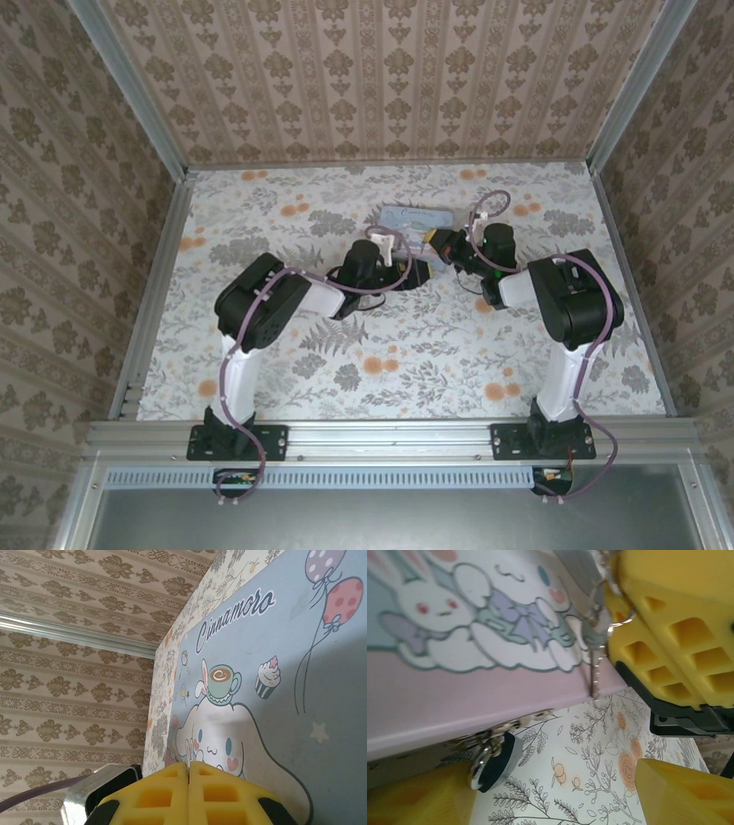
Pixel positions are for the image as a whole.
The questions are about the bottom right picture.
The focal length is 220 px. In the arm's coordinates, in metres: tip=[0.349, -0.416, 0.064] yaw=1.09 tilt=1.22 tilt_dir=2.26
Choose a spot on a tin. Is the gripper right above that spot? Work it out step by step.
Tin: pixel (482, 692)
Spot straight below the gripper: (496, 784)
Error right in the picture ~ -0.054 m
Error up in the picture ~ -0.001 m
Picture right, in the arm's axes = (cos(yaw), sin(yaw)) = (cos(1.09), sin(1.09)) = (0.462, 0.887)
Picture up, in the arm's axes = (-sin(yaw), cos(yaw)) = (-0.887, 0.462)
Move = error right * picture right + error up * picture up = -0.054 * (0.462, 0.887) + (-0.001) * (-0.887, 0.462) = (-0.024, -0.048) m
New position = tip + move = (0.349, -0.416) + (-0.024, -0.048) = (0.325, -0.464) m
Length of the move = sqrt((-0.024)**2 + (-0.048)**2) = 0.054 m
Lined up (within 0.02 m)? 0.054 >= 0.02, so no
